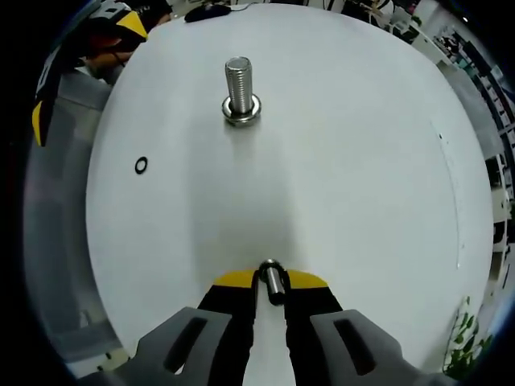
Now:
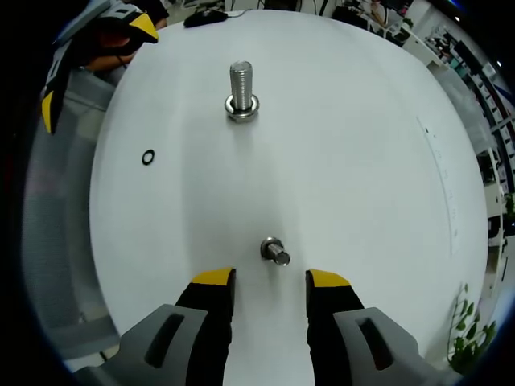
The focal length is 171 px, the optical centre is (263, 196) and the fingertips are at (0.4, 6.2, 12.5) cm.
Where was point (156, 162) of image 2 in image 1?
[149, 170]
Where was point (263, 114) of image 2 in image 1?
[265, 118]
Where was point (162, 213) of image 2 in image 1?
[158, 225]
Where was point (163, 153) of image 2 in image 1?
[158, 161]
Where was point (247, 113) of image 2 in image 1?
[247, 117]
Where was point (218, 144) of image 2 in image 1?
[215, 151]
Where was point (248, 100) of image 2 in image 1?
[248, 102]
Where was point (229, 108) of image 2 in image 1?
[227, 111]
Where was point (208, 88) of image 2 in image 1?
[208, 91]
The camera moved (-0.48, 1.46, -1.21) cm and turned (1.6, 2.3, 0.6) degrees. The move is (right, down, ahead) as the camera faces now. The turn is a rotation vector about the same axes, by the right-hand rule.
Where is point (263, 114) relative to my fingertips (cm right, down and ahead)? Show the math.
In image 1: (265, 118)
Lens distortion: small
With the camera's turn undone = (265, 118) rotated by (-1.6, -2.3, -0.6) degrees = (257, 124)
Shift in y = 124 - 114 = 10 px
Pixels from centre = 124 - 196 = -72 px
Depth = (focal length * move down - pixels from centre * move ahead) / shift = (171 * 1.46 - (-72) * (-1.21)) / 10 = (249.66 - 87.12) / 10 = 162.54 / 10 = 16.3 cm
Right of the camera ≈ 0.0 cm
Down from the camera ≈ -8.5 cm
Offset = (right, down, depth) - fingertips = (0.0, -8.5, 16.3) - (0.4, 6.2, 12.5) = (-0.4, -14.7, 3.8) cm
Would closing now pinch that exact spot? no
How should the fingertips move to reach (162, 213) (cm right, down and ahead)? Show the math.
In image 1: (158, 225)
Lens distortion: too large to triangulate
Estimated depth ≈ 14.4 cm
Right of the camera ≈ -9.7 cm
Down from the camera ≈ 1.6 cm
Offset = (right, down, depth) - fingertips = (-9.7, 1.6, 14.4) - (0.4, 6.2, 12.5) = (-10.1, -4.6, 1.9) cm
Would closing now pinch that exact spot? no
